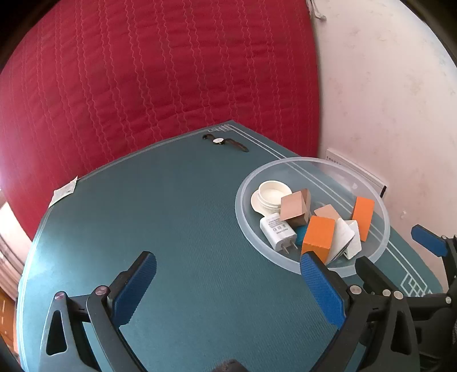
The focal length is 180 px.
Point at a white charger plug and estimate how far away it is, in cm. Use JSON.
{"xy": [277, 232], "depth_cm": 19.8}
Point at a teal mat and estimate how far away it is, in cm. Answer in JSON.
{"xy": [183, 229], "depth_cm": 25.2}
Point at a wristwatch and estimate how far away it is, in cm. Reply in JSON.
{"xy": [224, 141], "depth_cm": 45.4}
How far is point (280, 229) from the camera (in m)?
0.201
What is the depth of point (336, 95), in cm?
61.5
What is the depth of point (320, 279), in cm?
7.9
